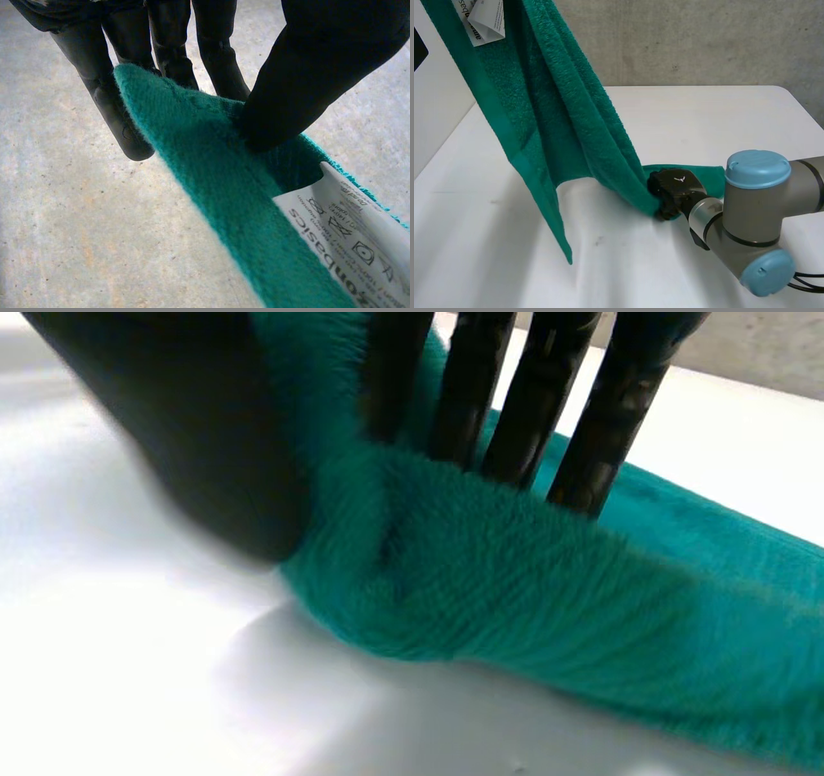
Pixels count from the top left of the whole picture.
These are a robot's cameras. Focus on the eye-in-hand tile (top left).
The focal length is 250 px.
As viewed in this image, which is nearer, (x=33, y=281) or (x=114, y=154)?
(x=33, y=281)

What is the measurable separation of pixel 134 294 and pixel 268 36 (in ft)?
3.607

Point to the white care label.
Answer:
(346, 237)

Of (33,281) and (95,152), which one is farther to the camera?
(95,152)

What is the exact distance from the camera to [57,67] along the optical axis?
36.15 inches

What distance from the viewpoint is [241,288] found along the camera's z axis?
0.691m

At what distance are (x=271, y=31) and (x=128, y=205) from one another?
0.949 meters

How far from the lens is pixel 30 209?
715mm

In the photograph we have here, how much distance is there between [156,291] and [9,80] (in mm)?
866

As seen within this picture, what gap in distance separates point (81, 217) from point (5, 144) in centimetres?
35.0

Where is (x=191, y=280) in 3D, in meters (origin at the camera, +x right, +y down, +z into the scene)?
(-0.039, 0.339, 0.684)

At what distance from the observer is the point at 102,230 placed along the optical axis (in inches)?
27.96

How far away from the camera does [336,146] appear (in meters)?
0.911

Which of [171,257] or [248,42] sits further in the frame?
[248,42]

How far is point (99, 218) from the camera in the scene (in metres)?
0.722

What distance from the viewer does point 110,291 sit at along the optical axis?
65.3 cm

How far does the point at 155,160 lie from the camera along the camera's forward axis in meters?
0.812

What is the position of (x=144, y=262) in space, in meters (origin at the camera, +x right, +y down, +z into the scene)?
(-0.168, 0.292, 0.690)
